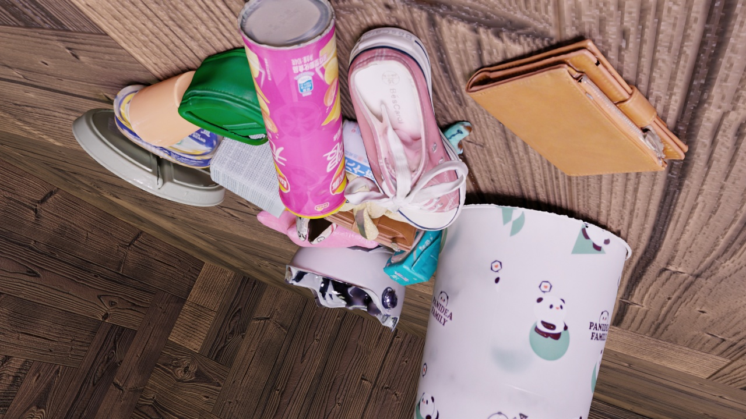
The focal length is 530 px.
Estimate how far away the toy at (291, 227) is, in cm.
89.6
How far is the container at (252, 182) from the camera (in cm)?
71.9
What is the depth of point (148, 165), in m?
0.770
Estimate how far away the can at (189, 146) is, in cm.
72.5
